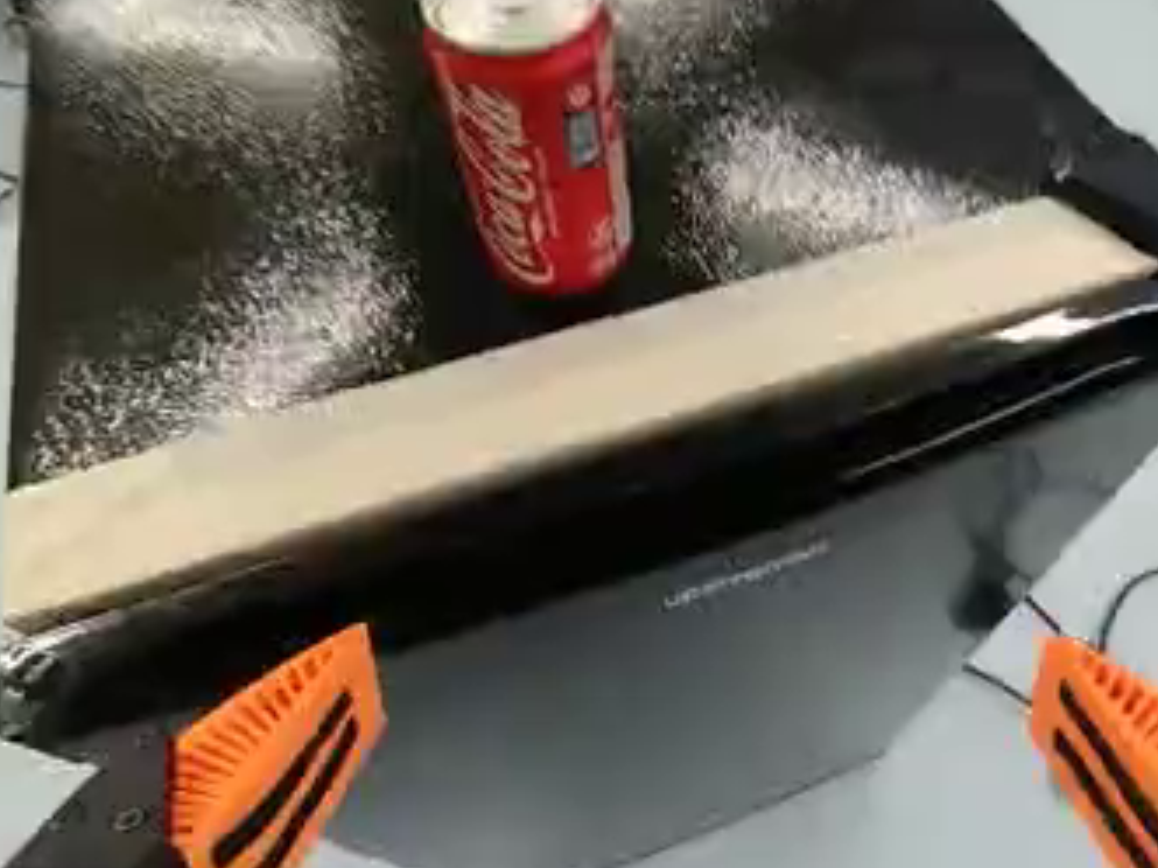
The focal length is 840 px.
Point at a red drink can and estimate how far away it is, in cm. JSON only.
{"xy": [540, 145], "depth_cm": 26.7}
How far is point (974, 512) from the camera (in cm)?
38.6
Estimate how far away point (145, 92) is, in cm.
40.1
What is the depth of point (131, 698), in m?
0.270
